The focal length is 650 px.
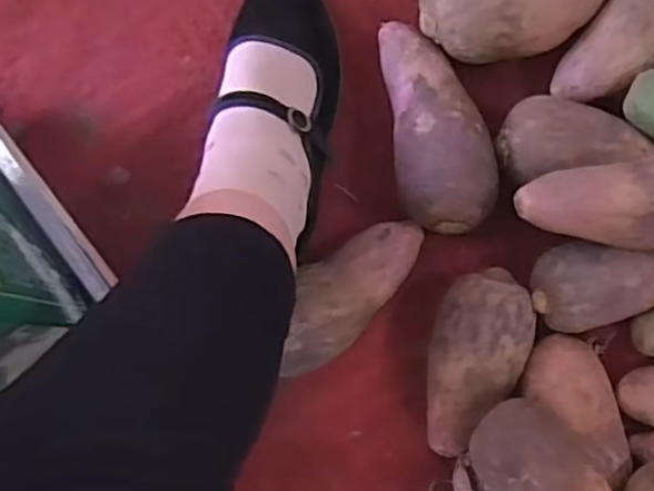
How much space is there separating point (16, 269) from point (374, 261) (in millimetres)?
243

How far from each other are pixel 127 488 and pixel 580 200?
0.356 meters

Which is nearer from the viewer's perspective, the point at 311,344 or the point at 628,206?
the point at 628,206

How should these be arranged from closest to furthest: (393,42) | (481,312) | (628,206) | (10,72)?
(628,206)
(481,312)
(393,42)
(10,72)

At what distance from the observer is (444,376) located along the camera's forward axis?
0.521m

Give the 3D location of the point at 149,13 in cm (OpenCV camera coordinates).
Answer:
(-13.7, -18.5, 63.5)

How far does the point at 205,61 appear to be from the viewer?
0.633m

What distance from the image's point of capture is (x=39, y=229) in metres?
0.500

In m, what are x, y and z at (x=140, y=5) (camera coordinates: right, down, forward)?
(-0.143, -0.191, 0.634)

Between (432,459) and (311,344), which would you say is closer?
(311,344)

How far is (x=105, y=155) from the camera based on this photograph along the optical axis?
62.8 centimetres

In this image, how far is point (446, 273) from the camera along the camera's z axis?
0.576 meters

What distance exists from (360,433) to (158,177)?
28.0 centimetres

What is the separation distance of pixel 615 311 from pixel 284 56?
333 millimetres

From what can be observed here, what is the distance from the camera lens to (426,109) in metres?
0.533

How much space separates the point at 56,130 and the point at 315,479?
36.2cm

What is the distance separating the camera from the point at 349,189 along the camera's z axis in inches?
23.77

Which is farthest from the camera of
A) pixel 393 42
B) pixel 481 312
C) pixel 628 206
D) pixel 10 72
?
pixel 10 72

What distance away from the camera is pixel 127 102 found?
634mm

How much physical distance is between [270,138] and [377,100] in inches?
6.44

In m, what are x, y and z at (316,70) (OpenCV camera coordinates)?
(-0.002, -0.135, 0.569)

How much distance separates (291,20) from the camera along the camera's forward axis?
564 mm
